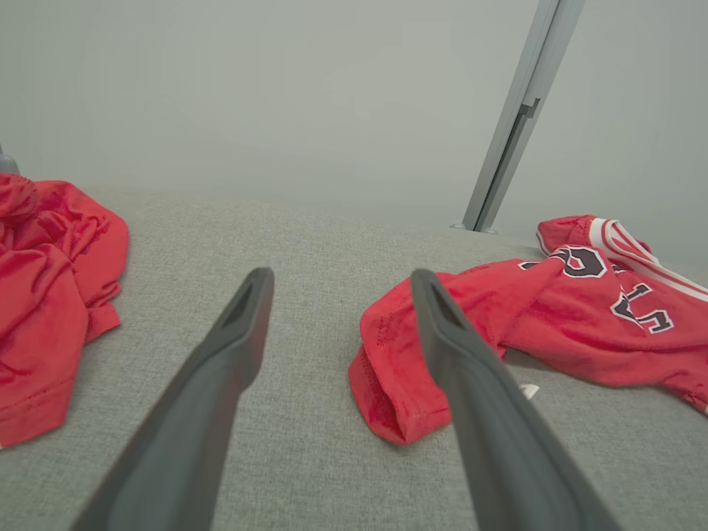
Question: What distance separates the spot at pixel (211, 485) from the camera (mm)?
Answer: 65 millimeters

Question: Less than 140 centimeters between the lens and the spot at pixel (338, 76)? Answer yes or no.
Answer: yes

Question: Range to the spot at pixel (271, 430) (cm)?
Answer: 19.4 centimeters

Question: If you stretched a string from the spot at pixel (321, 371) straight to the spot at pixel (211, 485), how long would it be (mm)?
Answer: 164 millimeters

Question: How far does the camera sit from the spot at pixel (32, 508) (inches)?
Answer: 5.9 inches

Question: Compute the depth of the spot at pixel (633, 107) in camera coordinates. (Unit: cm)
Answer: 61.9 centimeters

